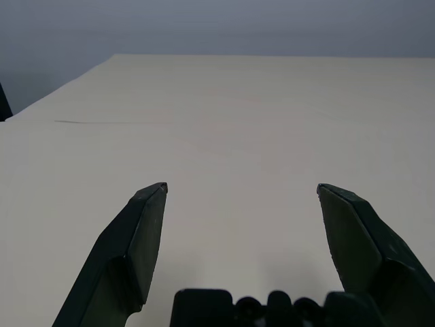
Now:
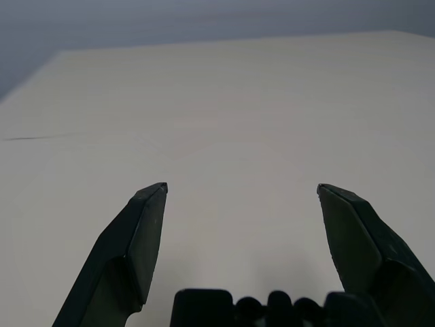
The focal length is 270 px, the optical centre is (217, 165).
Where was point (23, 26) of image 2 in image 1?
[84, 28]
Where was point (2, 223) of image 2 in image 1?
[22, 190]
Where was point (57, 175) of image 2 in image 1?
[80, 155]
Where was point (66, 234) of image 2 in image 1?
[73, 207]
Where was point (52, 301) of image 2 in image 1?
[45, 265]
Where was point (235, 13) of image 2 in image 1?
[279, 29]
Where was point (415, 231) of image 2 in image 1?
out of view
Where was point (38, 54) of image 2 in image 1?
[92, 53]
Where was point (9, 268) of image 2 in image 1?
[16, 229]
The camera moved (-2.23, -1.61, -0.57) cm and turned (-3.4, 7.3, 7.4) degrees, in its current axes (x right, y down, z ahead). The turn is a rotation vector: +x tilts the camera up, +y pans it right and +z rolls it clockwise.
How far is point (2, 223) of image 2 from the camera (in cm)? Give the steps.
Match in image 1: (22, 190)
Lens distortion: small
Corrected for the turn = (22, 190) rotated by (3.4, -7.3, -7.4) degrees = (-30, 206)
Shift in x = -30 - 2 = -32 px
Pixels from centre = -30 - 217 = -247 px
Depth = (focal length × move right - pixels from centre × move ahead) / shift = (270 × (-2.23) - (-247) × (-0.57)) / (-32) = (-602.1 - 140.79) / (-32) = -742.89 / (-32) = 23.2 cm
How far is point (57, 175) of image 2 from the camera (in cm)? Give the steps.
Match in image 1: (80, 155)
Lens distortion: small
Corrected for the turn = (80, 155) rotated by (3.4, -7.3, -7.4) degrees = (32, 159)
Shift in x = 32 - 57 = -25 px
Pixels from centre = 32 - 217 = -185 px
Depth = (focal length × move right - pixels from centre × move ahead) / shift = (270 × (-2.23) - (-185) × (-0.57)) / (-25) = (-602.1 - 105.45) / (-25) = -707.55 / (-25) = 28.3 cm
